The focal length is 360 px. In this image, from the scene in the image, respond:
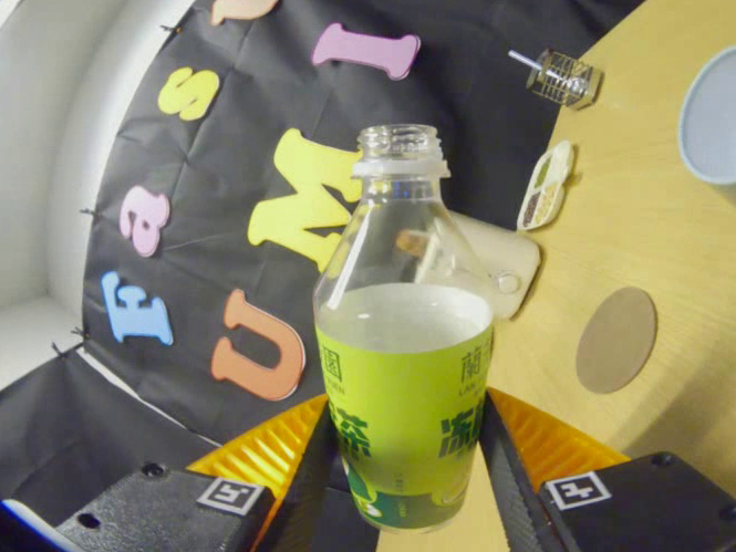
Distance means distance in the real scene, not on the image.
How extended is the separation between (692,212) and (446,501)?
0.29m

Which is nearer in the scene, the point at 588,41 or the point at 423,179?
the point at 423,179

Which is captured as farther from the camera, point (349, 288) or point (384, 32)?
point (384, 32)

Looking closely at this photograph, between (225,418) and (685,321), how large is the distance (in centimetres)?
116.4

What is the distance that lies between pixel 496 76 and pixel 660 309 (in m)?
0.74

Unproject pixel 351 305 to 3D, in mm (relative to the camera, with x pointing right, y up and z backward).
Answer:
(-5, -10, -103)

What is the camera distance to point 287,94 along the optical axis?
81.2cm

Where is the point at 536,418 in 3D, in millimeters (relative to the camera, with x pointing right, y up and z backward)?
(57, -59, -106)

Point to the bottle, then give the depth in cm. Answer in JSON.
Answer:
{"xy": [401, 332], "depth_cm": 9.8}

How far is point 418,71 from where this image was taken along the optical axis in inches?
28.17

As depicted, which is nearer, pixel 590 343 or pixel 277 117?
pixel 590 343

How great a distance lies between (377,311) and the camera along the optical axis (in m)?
0.10

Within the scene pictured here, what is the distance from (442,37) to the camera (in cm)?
67.5

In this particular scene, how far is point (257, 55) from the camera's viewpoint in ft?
2.61

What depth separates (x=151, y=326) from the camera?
1.02 m

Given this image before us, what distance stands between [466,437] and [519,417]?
0.067ft

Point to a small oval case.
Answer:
(547, 184)

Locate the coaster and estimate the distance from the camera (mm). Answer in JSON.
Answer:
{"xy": [617, 340], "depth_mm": 250}

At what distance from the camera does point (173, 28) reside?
825 mm

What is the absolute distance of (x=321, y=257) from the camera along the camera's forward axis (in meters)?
0.86
